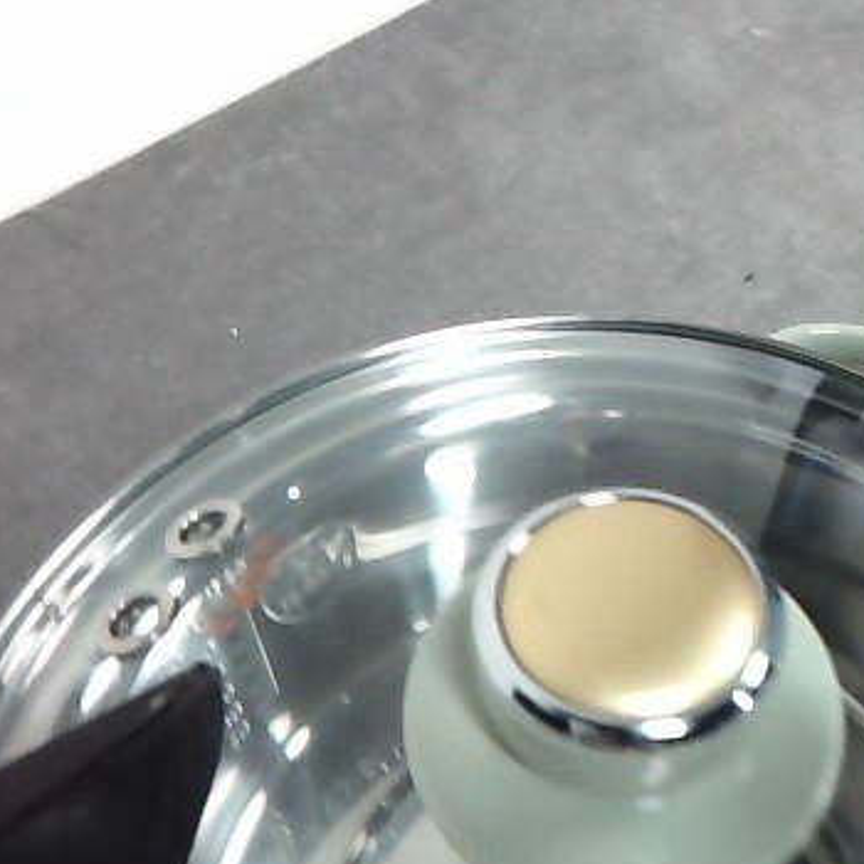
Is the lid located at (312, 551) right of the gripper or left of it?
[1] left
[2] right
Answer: 1
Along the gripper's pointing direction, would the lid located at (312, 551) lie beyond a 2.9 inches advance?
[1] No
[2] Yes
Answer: 2
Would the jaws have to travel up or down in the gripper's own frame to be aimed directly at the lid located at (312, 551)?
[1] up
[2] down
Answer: 2
